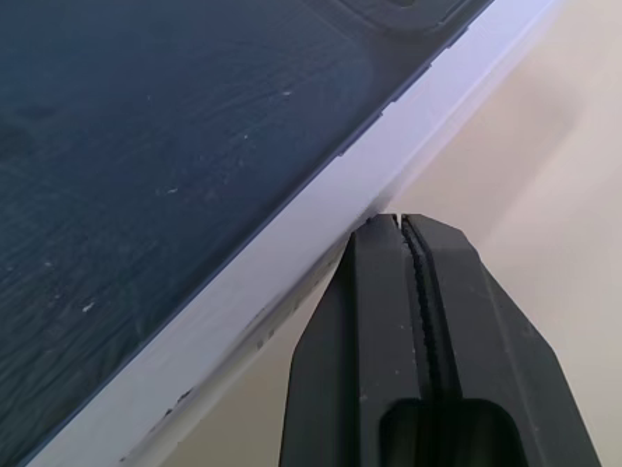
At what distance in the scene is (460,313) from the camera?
6.6 centimetres

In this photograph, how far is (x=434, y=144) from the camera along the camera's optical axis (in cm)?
9.4

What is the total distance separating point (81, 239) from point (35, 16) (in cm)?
4.2

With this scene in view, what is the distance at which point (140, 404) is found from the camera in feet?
0.245

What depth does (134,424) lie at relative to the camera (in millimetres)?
74

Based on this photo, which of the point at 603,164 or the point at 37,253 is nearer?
the point at 37,253

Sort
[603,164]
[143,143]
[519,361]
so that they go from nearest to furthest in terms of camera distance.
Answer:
1. [519,361]
2. [143,143]
3. [603,164]

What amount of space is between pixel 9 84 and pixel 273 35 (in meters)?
0.044

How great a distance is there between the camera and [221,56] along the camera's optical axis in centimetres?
9.4

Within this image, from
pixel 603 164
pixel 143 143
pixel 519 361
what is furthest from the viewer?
pixel 603 164

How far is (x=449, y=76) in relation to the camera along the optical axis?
96mm

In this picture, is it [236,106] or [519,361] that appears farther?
[236,106]

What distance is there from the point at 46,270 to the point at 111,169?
1.7 centimetres

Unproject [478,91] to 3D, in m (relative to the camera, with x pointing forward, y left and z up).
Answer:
(0.099, -0.031, 0.026)

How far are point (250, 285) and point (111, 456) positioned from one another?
0.090ft

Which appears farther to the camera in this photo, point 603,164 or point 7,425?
point 603,164

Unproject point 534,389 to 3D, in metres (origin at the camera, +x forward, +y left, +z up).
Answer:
(0.061, -0.025, -0.017)

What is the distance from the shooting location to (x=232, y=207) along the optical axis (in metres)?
0.085

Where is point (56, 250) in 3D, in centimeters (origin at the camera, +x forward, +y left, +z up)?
(8.1, 3.6, -0.2)

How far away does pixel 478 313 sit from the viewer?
0.067m

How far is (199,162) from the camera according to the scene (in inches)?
3.44

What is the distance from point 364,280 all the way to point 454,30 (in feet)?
0.179

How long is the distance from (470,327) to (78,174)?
0.061 metres
